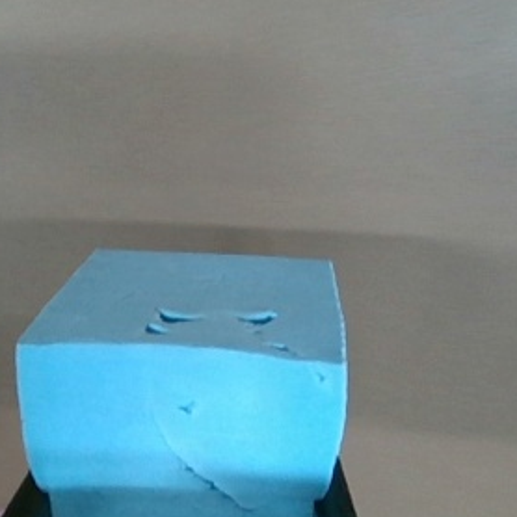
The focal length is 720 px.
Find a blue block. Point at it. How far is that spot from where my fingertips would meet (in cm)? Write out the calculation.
Where the fingertips would meet: pixel (186, 489), depth: about 16.4 cm
Blue block: pixel (181, 374), depth: about 12.7 cm
Forward = object depth - fingertip depth = 12.7 - 16.4 = -3.7 cm
Right of the fingertips: about 0.2 cm
Down from the fingertips: about -3.4 cm
Distance = sqrt(forward^2 + right^2 + down^2) = sqrt((-3.7)^2 + 0.2^2 + (-3.4)^2) = 5.0 cm
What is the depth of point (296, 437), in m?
0.13
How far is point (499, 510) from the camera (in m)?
0.25
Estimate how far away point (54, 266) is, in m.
0.24
